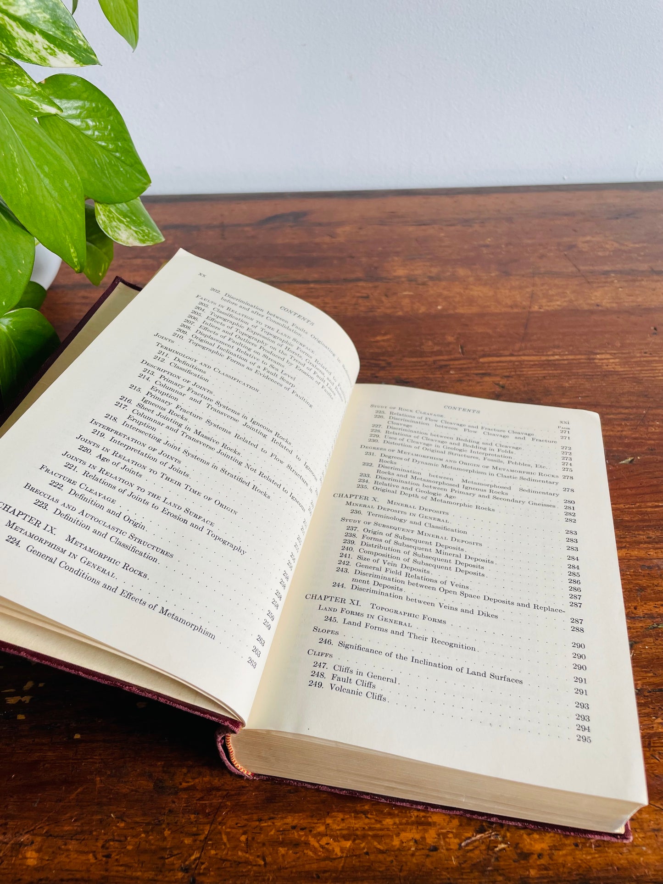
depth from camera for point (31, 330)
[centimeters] 37.5
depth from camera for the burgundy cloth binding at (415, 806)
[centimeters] 30.4
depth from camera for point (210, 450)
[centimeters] 34.4
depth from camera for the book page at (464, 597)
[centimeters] 34.0
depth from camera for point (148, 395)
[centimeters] 35.5
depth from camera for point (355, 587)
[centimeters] 34.1
